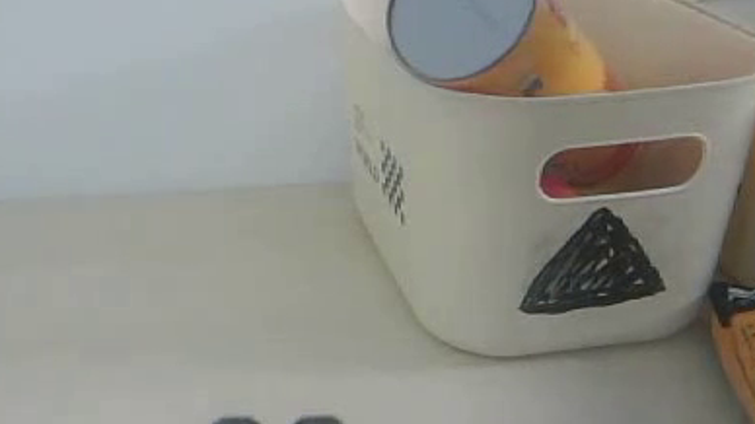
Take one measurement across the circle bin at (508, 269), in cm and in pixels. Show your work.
True size ≈ 22.1 cm
Edges: (354, 175), (746, 151)
Size in pixels = √((746 − 354)² + (175 − 151)²) = 393 px
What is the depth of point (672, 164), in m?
0.448
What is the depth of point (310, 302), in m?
0.538
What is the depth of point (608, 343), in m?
0.485
